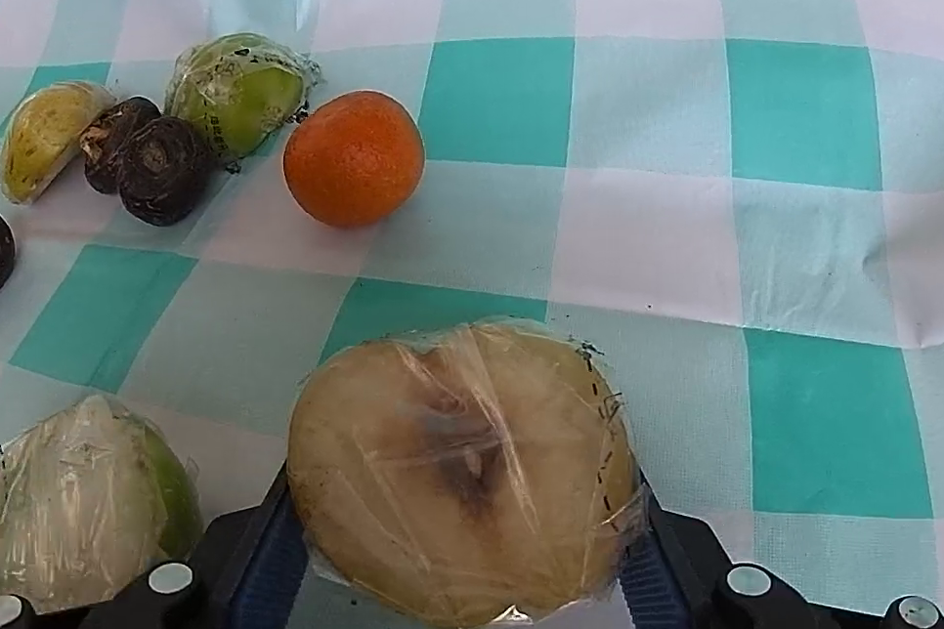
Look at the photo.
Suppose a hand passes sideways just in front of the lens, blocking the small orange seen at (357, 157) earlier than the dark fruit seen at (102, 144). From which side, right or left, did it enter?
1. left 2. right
2
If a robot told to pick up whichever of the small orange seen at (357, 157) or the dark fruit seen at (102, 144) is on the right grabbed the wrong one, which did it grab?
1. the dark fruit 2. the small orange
1
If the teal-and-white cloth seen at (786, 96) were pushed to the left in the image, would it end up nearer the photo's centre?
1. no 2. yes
2
